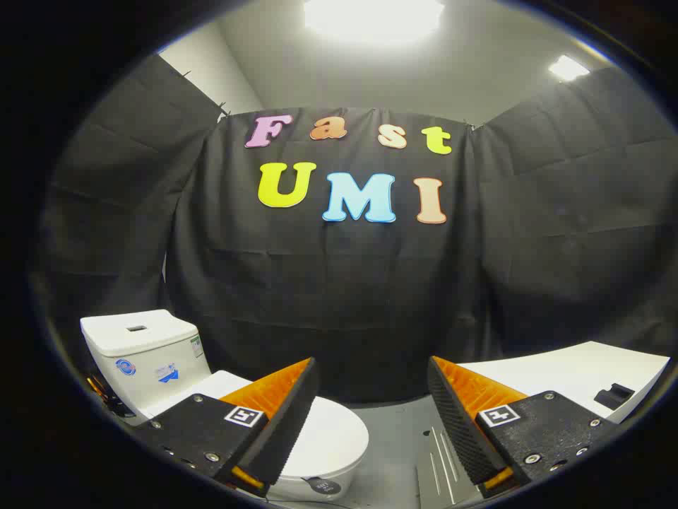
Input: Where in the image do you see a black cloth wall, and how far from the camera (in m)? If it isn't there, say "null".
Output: <345, 303>, 1.03 meters
